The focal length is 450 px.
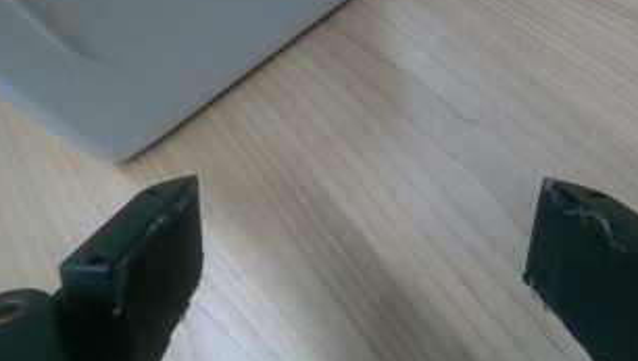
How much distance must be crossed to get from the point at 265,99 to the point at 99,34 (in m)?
0.074

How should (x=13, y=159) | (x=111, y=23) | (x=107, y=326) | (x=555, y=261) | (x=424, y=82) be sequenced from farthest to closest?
(x=13, y=159) → (x=424, y=82) → (x=111, y=23) → (x=555, y=261) → (x=107, y=326)

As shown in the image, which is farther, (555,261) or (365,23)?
(365,23)

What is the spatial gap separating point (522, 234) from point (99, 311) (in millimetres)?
138

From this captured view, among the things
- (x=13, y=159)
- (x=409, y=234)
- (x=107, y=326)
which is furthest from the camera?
(x=13, y=159)

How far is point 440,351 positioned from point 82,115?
14.9 centimetres

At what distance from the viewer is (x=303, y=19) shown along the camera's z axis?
19.9cm

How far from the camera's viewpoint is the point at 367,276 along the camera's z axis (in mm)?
161

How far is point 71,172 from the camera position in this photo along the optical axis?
0.204 meters

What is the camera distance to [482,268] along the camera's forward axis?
0.510 ft

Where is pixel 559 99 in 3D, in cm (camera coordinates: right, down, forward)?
(9.3, -3.2, 17.5)

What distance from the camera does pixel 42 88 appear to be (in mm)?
145

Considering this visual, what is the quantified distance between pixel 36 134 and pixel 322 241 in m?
0.151

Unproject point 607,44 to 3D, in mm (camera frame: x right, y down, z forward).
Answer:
(116, -54, 180)

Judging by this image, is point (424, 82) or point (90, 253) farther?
point (424, 82)

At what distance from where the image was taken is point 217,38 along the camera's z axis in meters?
0.175

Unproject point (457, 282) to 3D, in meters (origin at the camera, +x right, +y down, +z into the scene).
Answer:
(0.048, 0.035, 0.155)

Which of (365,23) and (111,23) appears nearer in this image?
(111,23)

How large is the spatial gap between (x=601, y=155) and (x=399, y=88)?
79mm

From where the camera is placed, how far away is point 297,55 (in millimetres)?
206

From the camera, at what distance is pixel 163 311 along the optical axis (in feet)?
0.262

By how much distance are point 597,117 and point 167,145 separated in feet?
0.572

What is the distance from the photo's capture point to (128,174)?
0.198 m
